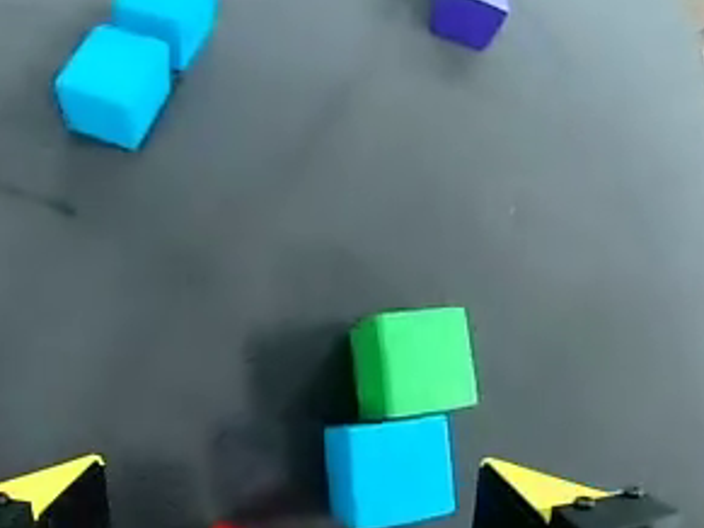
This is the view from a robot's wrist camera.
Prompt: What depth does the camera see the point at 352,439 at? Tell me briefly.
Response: From where the picture was taken, the point at 352,439 is about 13.4 centimeters away.

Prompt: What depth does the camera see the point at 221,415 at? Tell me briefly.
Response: From where the picture was taken, the point at 221,415 is about 15.3 centimeters away.

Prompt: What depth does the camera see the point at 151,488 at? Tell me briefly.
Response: From where the picture was taken, the point at 151,488 is about 14.0 centimeters away.

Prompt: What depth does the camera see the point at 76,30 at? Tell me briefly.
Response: From where the picture was taken, the point at 76,30 is about 18.3 centimeters away.

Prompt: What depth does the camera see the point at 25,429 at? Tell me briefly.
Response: From where the picture was taken, the point at 25,429 is about 13.3 centimeters away.

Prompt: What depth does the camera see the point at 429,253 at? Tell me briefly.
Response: From where the picture was taken, the point at 429,253 is about 19.2 centimeters away.

